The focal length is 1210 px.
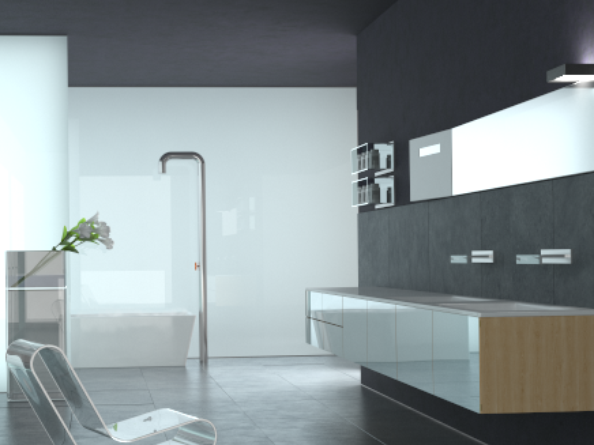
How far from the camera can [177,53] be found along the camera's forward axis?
46.3ft

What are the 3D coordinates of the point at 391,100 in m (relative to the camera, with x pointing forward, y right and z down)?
(11.70, 0.90, -1.17)

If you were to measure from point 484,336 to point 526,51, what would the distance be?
2290 mm

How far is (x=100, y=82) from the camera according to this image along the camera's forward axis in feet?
53.3

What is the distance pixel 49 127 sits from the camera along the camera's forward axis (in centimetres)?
1267

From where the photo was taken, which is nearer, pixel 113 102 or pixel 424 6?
pixel 424 6

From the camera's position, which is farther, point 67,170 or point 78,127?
point 78,127

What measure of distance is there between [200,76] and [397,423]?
721 centimetres

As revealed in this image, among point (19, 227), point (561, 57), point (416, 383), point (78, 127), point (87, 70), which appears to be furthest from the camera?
point (78, 127)

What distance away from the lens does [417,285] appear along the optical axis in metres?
10.7

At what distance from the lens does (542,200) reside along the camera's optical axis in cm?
775

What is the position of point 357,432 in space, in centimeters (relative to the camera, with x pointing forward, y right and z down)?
(960, 48, 167)

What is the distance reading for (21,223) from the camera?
12.6m

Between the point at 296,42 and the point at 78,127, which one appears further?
the point at 78,127

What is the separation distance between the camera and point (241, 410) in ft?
36.0

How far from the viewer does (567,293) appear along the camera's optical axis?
290 inches

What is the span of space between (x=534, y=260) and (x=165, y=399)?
216 inches

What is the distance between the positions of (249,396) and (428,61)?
12.7ft

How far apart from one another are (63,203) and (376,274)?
3.38m

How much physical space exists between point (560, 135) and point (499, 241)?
4.43ft

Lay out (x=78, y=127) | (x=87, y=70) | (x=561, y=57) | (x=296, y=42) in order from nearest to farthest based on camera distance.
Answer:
(x=561, y=57)
(x=296, y=42)
(x=87, y=70)
(x=78, y=127)

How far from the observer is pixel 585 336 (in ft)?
22.3

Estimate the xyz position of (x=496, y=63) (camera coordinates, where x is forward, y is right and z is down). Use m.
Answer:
(8.67, 1.40, -1.12)
